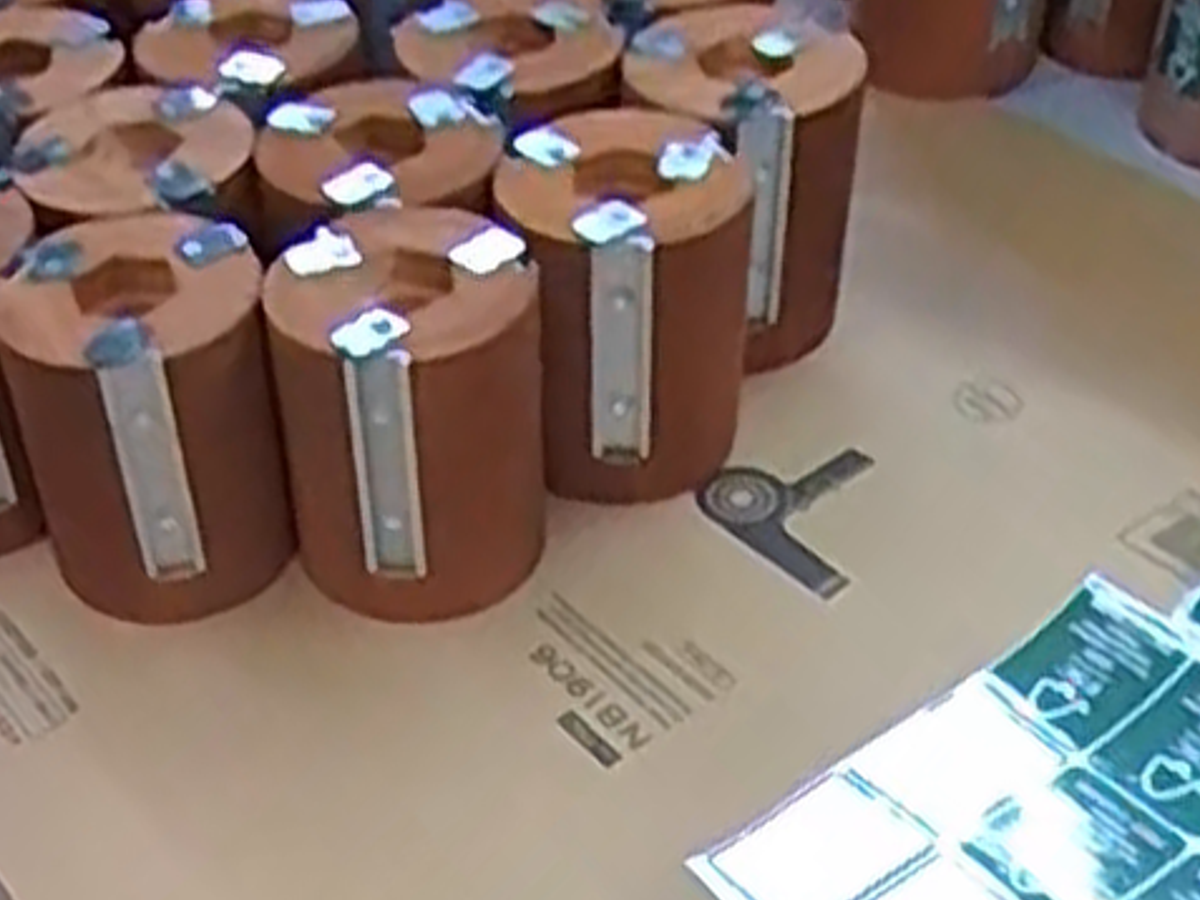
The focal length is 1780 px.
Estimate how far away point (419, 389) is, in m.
0.502
